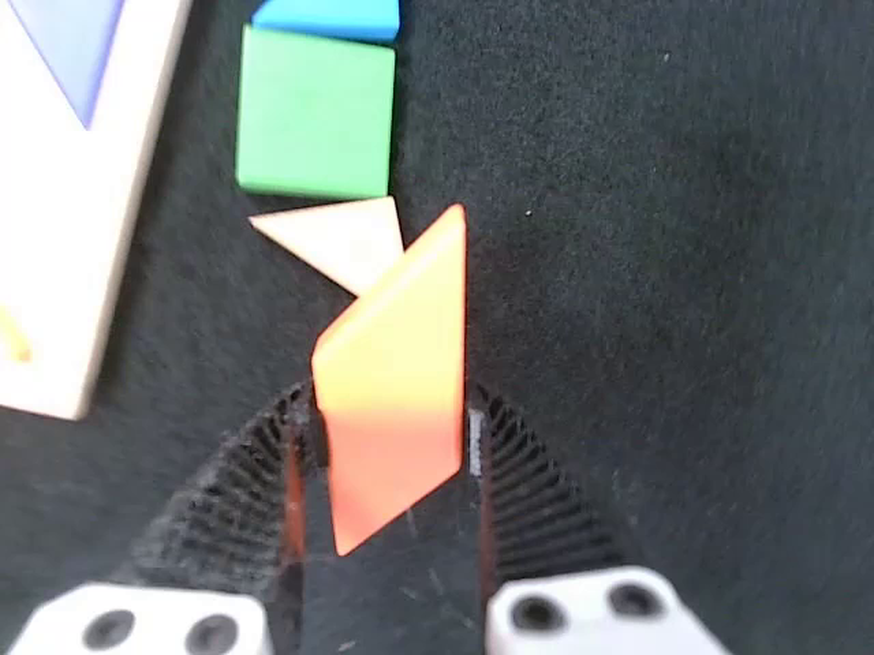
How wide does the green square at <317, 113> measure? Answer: 3.6 centimetres
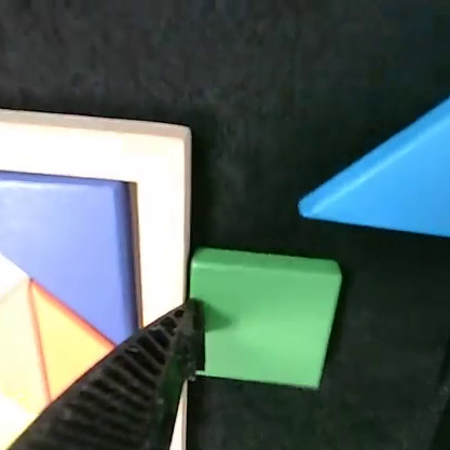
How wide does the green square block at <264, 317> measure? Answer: 3.2 centimetres
